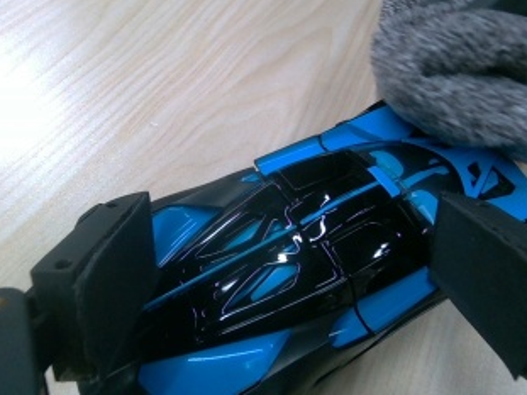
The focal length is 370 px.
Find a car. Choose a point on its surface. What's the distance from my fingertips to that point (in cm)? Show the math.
Where the fingertips would meet: at (289, 216), depth ~ 11.4 cm
Car: at (294, 241), depth ~ 9.6 cm
Forward = object depth - fingertip depth = 9.6 - 11.4 = -1.8 cm
Right of the fingertips ~ 0.0 cm
Down from the fingertips ~ 0.6 cm
Straight-line distance = sqrt(forward**2 + right**2 + down**2) = sqrt((-1.8)**2 + 0.0**2 + 0.6**2) = 1.9 cm
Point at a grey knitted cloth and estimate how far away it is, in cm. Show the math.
Location: (499, 78)
Edges: (488, 147), (501, 11)
Size in the image = sqrt((501 - 488)**2 + (147 - 11)**2) = 137 px
True size ~ 4.0 cm
Depth = focal length * true size / size in the image = 370 * 4.0 / 137 = 10.8 cm
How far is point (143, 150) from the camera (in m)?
0.16
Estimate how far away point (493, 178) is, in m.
0.12
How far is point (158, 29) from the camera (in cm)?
20.9
